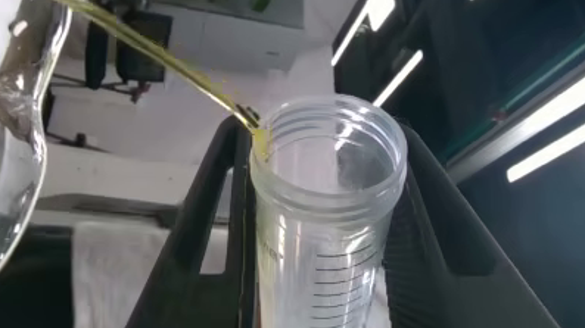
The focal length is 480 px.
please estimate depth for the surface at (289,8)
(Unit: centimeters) 337.3 cm
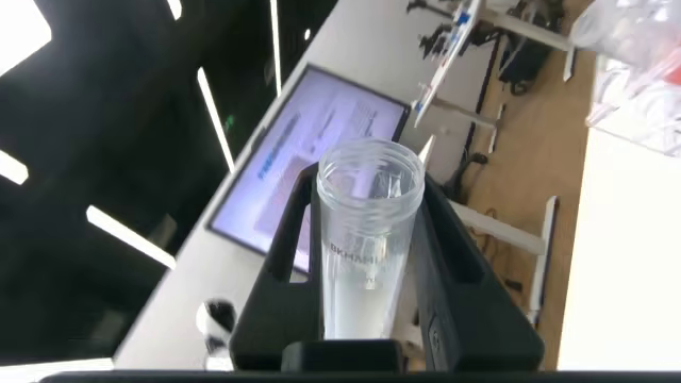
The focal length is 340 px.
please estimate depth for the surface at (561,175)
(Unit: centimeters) 177.8 cm
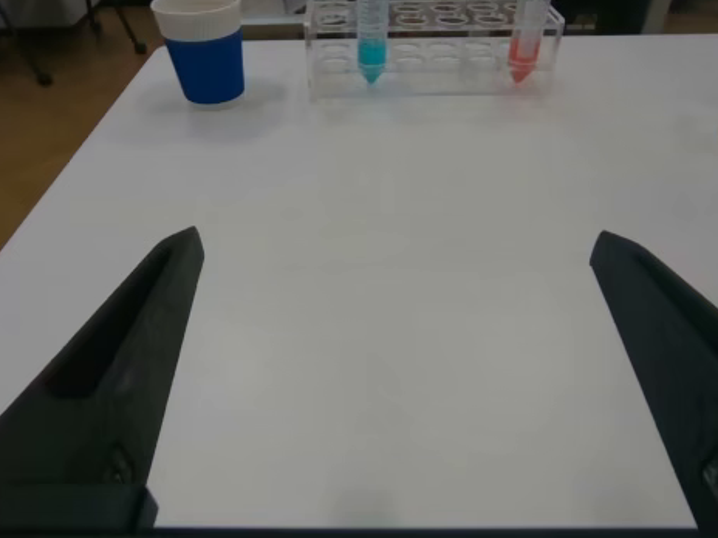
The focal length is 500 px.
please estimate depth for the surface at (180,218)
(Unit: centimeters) 36.2 cm
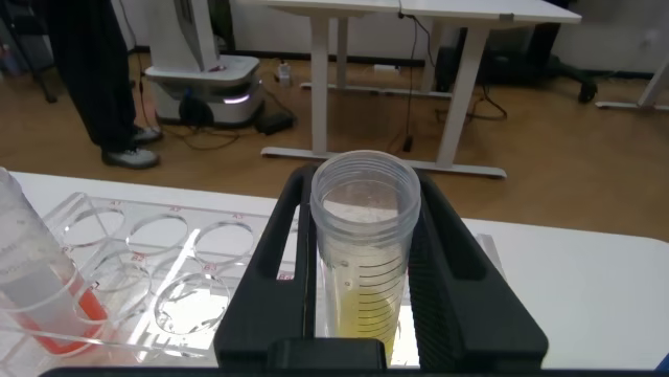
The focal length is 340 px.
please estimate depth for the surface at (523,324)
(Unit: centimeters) 7.7 cm
